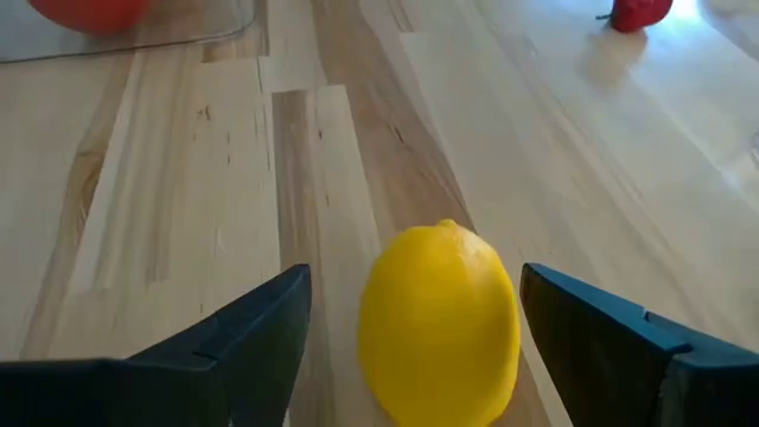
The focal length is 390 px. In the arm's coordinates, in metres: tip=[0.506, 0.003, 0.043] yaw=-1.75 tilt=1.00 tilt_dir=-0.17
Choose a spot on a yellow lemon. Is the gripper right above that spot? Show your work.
Yellow lemon: at (439, 313)
Where the gripper would land: (423, 280)
Gap right in the image ≈ 0.005 m
Gap up in the image ≈ -0.009 m
Image right, in the arm's axes = (cos(yaw), sin(yaw)) = (cos(-1.75), sin(-1.75)) = (-0.178, -0.984)
Image up, in the arm's axes = (-sin(yaw), cos(yaw)) = (0.984, -0.178)
Move = gap right · image right + gap up · image up = 0.005 · (-0.178, -0.984) + (-0.009) · (0.984, -0.178) = (-0.010, -0.003) m
New position = tip + move = (0.506, 0.003) + (-0.010, -0.003) = (0.496, 0.000) m
Length of the move = √((-0.010)² + (-0.003)²) = 0.010 m
Lined up (within 0.02 m)? 0.010 < 0.02, so yes
